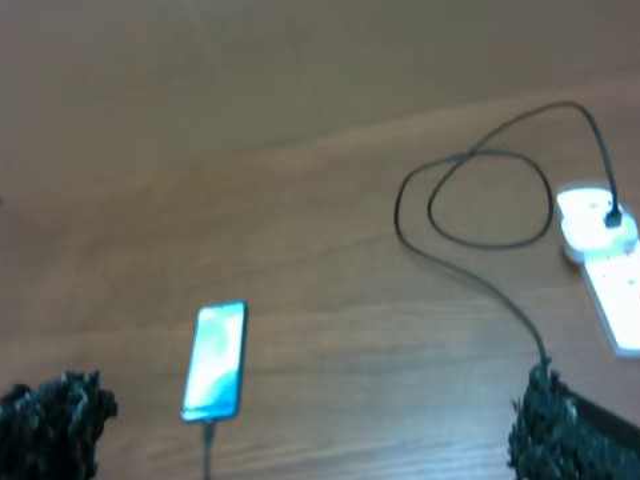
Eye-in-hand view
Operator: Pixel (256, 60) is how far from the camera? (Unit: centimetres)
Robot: 71.0
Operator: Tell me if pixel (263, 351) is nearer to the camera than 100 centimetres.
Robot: Yes
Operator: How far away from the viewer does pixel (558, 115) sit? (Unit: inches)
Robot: 26.0
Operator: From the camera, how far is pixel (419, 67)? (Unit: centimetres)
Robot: 69.7
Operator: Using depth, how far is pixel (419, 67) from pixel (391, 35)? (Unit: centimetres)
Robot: 7.2
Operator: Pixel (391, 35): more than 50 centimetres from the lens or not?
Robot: Yes
